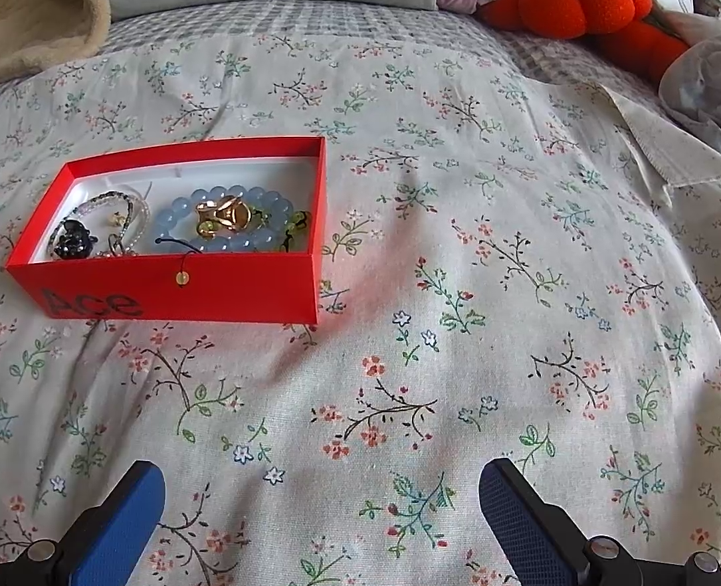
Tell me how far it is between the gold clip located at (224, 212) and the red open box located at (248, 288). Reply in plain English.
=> Roughly 43mm in a straight line.
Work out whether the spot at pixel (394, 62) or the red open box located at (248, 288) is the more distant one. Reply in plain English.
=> The spot at pixel (394, 62) is deeper.
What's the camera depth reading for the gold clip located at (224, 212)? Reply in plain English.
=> Depth: 196mm.
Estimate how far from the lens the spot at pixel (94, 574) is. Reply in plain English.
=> Depth: 53mm.
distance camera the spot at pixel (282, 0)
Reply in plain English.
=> 574mm, roughly.
